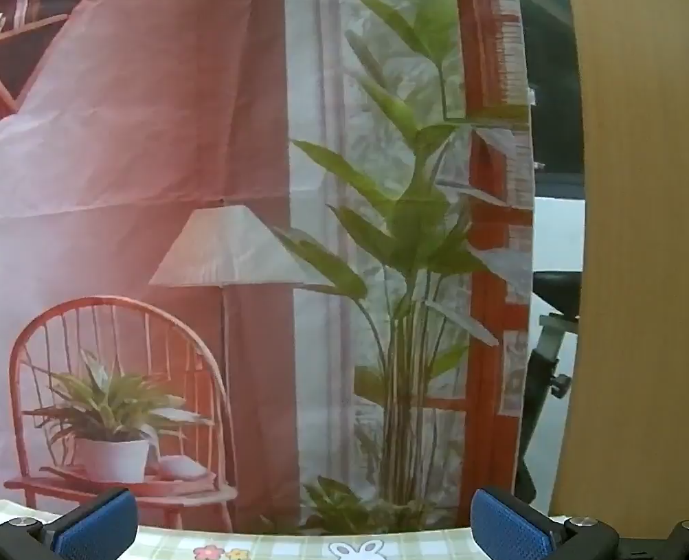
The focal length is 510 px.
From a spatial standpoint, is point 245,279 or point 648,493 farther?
point 245,279

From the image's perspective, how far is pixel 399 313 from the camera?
791 millimetres

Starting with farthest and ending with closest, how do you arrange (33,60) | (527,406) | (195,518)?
(527,406), (195,518), (33,60)

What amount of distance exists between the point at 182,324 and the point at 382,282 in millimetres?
314

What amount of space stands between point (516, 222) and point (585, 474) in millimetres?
396

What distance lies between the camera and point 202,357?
776 millimetres

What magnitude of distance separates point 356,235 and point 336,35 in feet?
1.044

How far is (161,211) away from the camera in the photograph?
2.433 ft

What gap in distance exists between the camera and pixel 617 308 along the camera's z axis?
1.951 ft

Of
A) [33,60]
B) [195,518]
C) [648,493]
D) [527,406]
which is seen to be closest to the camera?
[648,493]

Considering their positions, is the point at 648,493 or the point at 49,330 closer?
the point at 648,493

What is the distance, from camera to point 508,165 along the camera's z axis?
2.549 feet

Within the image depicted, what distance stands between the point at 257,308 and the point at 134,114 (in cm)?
36.2

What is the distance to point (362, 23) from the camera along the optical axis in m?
0.735

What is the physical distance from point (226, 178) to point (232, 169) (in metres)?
0.017

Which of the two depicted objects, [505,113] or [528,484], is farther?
[528,484]

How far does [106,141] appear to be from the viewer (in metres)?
0.721

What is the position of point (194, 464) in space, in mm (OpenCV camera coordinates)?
(-252, 307, 799)

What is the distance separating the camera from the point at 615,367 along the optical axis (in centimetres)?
59.8

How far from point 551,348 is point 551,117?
29.01 inches

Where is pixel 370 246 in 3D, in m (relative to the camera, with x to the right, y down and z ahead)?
(0.039, -0.051, 0.776)

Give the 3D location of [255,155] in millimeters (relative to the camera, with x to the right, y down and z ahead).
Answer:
(-128, -188, 745)

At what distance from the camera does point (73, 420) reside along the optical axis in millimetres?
770
